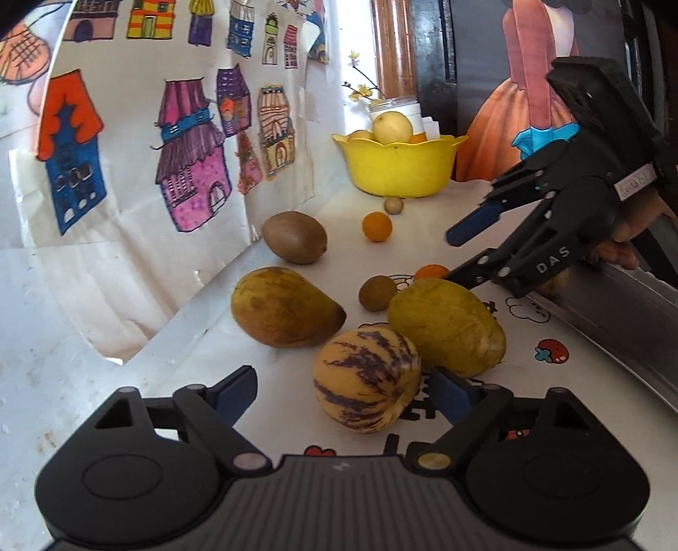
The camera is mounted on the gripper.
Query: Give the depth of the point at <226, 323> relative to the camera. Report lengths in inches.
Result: 9.3 in or so.
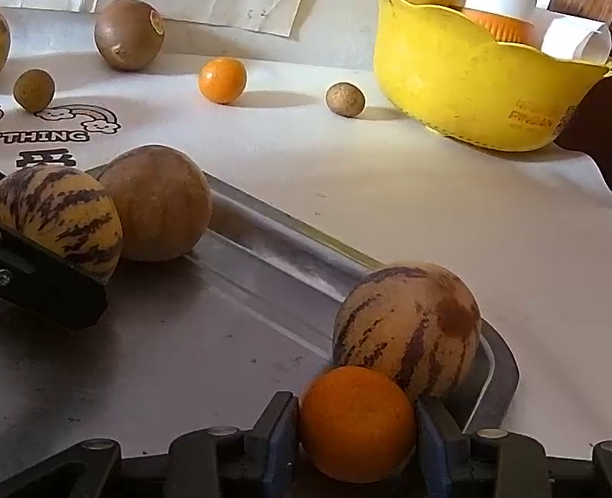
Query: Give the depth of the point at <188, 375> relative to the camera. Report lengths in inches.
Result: 7.1 in or so.
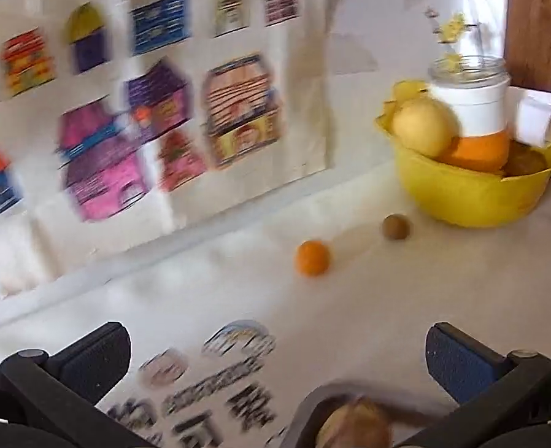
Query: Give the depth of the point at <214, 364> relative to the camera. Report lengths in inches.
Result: 14.6 in or so.
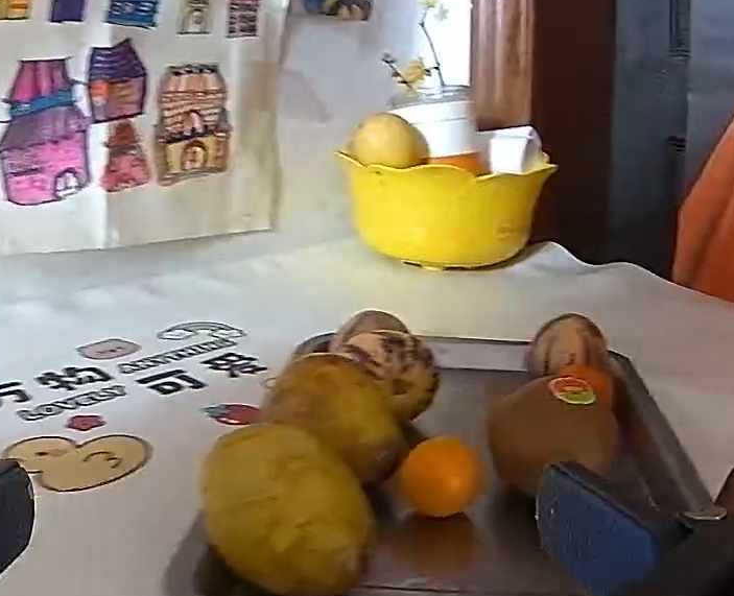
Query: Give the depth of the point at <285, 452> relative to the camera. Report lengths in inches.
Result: 10.1 in or so.
